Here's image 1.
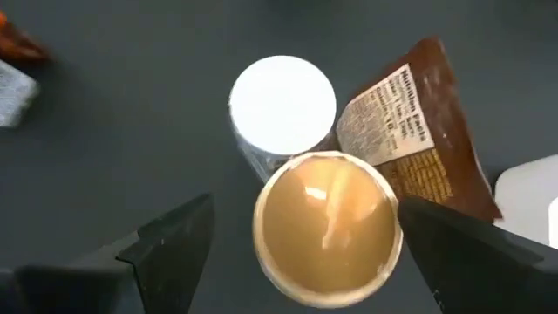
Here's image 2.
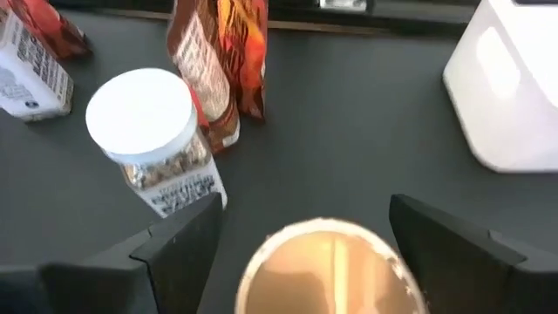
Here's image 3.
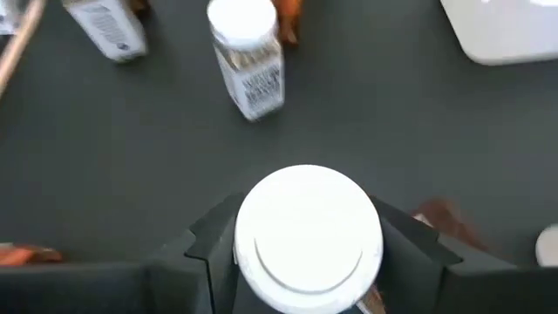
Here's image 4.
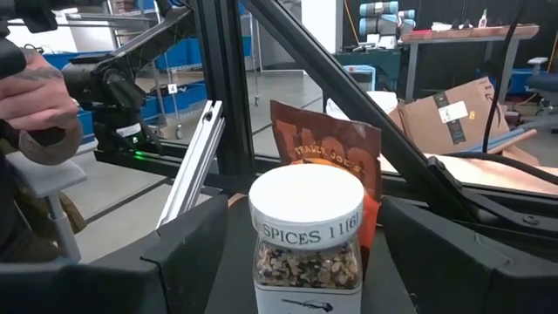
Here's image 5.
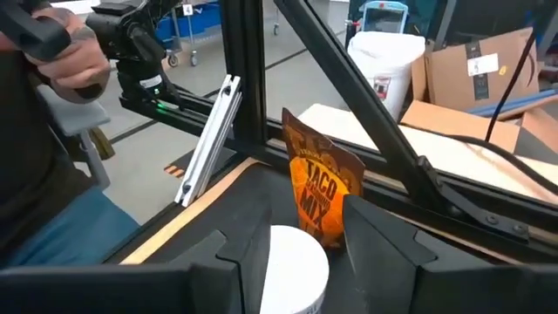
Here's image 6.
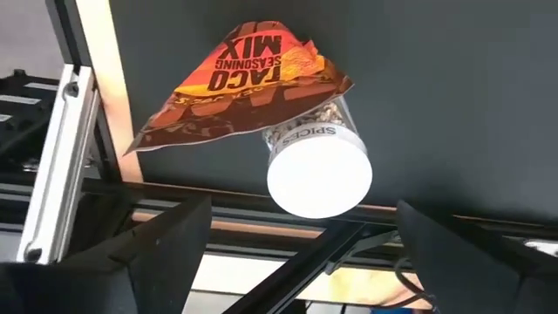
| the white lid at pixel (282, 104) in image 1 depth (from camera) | 0.12 m |
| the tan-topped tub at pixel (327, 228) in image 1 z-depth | 0.11 m |
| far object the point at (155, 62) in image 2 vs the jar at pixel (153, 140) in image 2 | The point at (155, 62) in image 2 |
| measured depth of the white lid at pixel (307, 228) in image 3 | 0.09 m |
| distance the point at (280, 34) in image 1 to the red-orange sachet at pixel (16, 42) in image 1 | 0.20 m |
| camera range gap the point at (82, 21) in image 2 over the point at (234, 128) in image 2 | 0.08 m |
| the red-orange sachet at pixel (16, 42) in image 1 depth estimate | 0.20 m |
